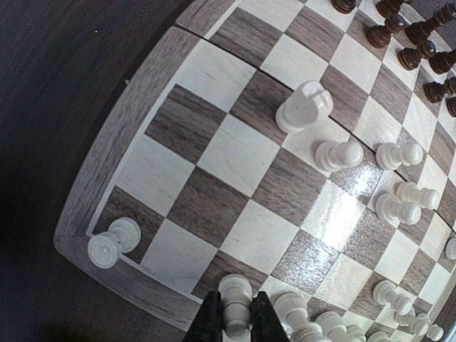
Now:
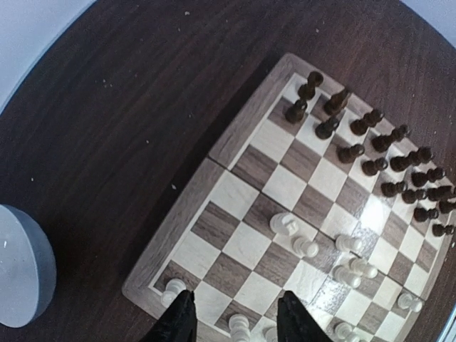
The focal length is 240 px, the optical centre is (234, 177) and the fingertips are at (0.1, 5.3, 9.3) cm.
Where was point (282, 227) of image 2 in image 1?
[304, 105]
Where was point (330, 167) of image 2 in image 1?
[358, 48]
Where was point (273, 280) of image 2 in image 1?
[286, 214]
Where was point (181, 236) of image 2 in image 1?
[130, 145]
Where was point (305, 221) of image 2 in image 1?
[330, 118]
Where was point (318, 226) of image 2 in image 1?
[351, 127]
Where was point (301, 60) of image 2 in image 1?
out of view
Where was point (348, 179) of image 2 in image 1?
[383, 67]
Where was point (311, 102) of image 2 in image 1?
out of view
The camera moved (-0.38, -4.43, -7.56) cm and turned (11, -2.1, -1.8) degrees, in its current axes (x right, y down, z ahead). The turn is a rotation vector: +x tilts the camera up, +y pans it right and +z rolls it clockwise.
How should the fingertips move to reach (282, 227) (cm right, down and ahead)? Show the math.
Match in image 1: (304, 105)
Lens distortion: small
Without the rotation = (304, 105) rotated by (-11, 2.1, 1.8) degrees = (312, 155)
Disparity in y = 155 - 227 = -72 px
Pixels from centre = 155 - 177 = -22 px
Depth = (focal length × move down - pixels from centre × move ahead) / disparity = (240 × (-4.43) - (-22) × (-7.56)) / (-72) = (-1063.2 - 166.32) / (-72) = -1229.52 / (-72) = 17.1 cm
Right of the camera = (x - centre x) × depth / focal length = (282 - 234) × 17.1 / 240 = 3.4 cm
Down from the camera = (y - centre y) × depth / focal length = (227 - 177) × 17.1 / 240 = 3.6 cm
From the fingertips = (right, down, depth) - fingertips = (3.4, 3.6, 17.1) - (0.1, 5.3, 9.3) = (3.3, -1.7, 7.8) cm
If I closed now, would that point be between the fingertips? no
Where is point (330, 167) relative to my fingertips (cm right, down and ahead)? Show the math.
Match in image 1: (358, 48)
Lens distortion: too large to triangulate
Estimated depth ≈ 20.6 cm
Right of the camera ≈ 8.7 cm
Down from the camera ≈ -0.9 cm
From the fingertips = (right, down, depth) - fingertips = (8.7, -0.9, 20.6) - (0.1, 5.3, 9.3) = (8.6, -6.2, 11.3) cm
If I closed now, would that point be between the fingertips? no
